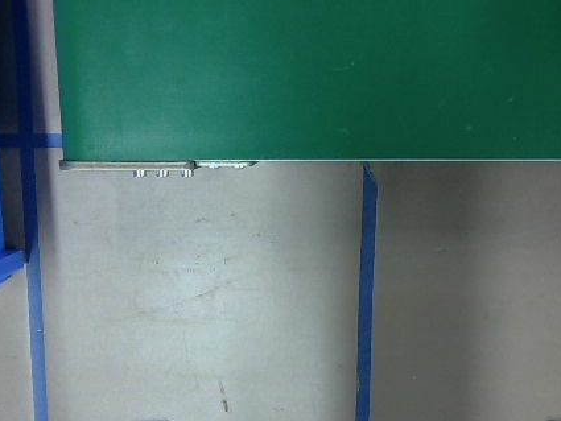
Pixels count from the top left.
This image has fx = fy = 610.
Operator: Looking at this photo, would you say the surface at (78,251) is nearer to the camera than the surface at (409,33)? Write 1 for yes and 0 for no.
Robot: 0
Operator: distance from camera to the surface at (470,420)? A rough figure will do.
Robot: I'd estimate 45 cm.
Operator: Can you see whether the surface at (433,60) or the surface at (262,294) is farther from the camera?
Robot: The surface at (262,294) is more distant.
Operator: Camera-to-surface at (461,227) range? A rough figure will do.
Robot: 43 cm from the camera.
